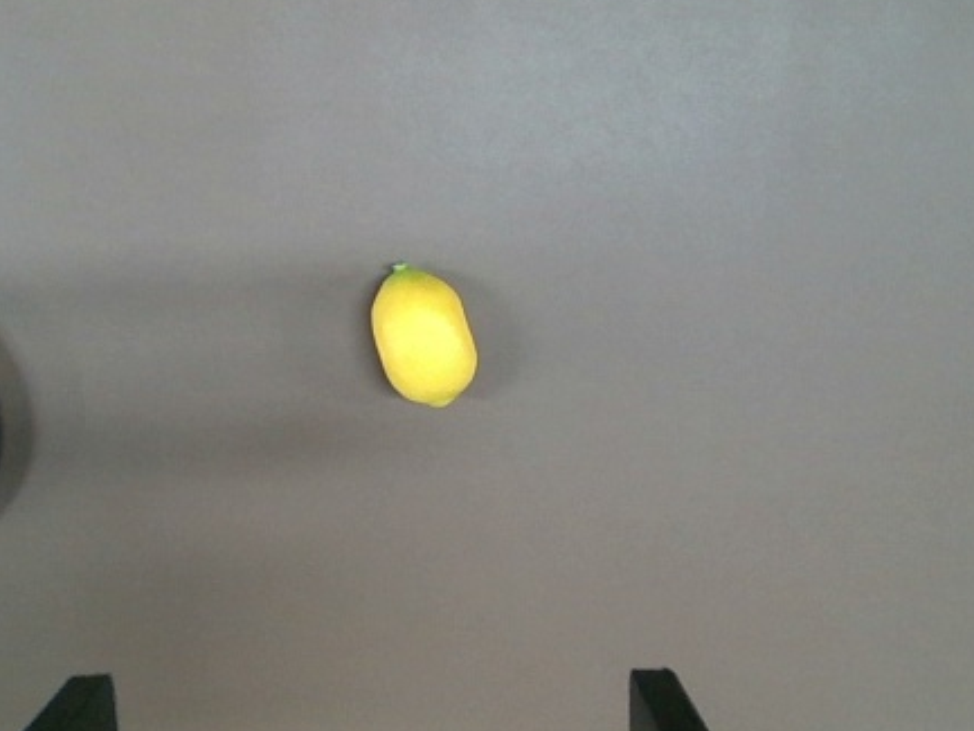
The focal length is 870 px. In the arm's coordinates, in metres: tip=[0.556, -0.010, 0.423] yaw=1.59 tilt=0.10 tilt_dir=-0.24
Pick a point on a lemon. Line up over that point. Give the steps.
Lemon: at (419, 318)
Going straight down, the gripper lands at: (423, 337)
Gap right in the image ≈ -0.003 m
Gap up in the image ≈ 0.011 m
Image right, in the arm's axes = (cos(yaw), sin(yaw)) = (cos(1.59), sin(1.59)) = (-0.019, 1.000)
Image up, in the arm's axes = (-sin(yaw), cos(yaw)) = (-1.000, -0.019)
Move = gap right × image right + gap up × image up = -0.003 × (-0.019, 1.000) + 0.011 × (-1.000, -0.019) = (-0.011, -0.003) m
New position = tip + move = (0.556, -0.010) + (-0.011, -0.003) = (0.545, -0.013) m
Distance to move = √((-0.011)² + (-0.003)²) = 0.011 m
Lined up to begin with (within 0.02 m)? 0.011 < 0.02, so yes
